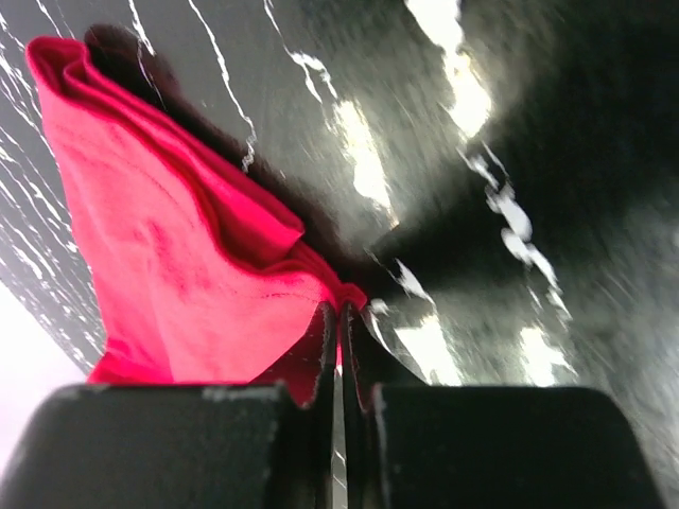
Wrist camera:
What's the distance to pixel column 291, row 354 from the camera position? A rough figure will do. Answer in a sentence. The distance from the camera to pixel column 291, row 354 comes out to 97 mm.
How far away does pixel column 567, row 231 sit from the point where this was shot? A rough figure will do. Answer in a sentence. The distance between the lens and pixel column 567, row 231 is 94 mm.
farther from camera: pixel column 293, row 326 than pixel column 549, row 348? Yes or no? yes
Give me the range from the camera to pixel column 514, row 291. A rough figure will do. Answer in a sentence. The distance from the camera to pixel column 514, row 291 is 112 mm.
Less than 270 mm between the lens and pixel column 401, row 173? Yes or no? yes
Let me know the depth of pixel column 498, row 154. A rough figure will do. Answer in a sentence. From the viewpoint of this photo, pixel column 498, row 154 is 93 mm away.
